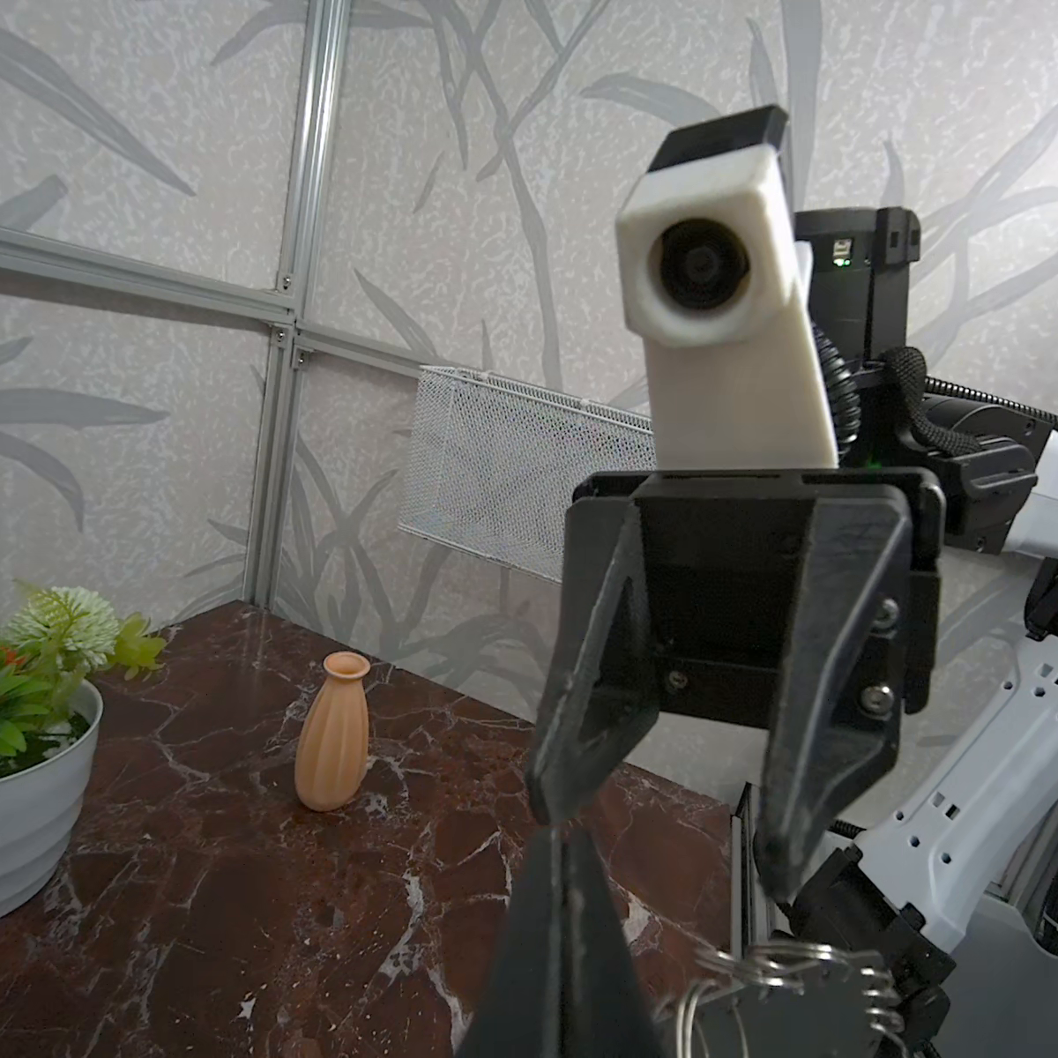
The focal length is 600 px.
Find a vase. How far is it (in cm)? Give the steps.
Location: (331, 755)
Opposite edges: (327, 810), (340, 651)
Apparent span = sqrt((340 - 327)^2 + (810 - 651)^2) = 160 px
Physical span ≈ 13.3 cm
Depth = focal length * physical span / apparent span = 600 * 13.3 / 160 = 49.9 cm
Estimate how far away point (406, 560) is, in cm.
82.8
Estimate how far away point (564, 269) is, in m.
0.705
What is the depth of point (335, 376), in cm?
80.7
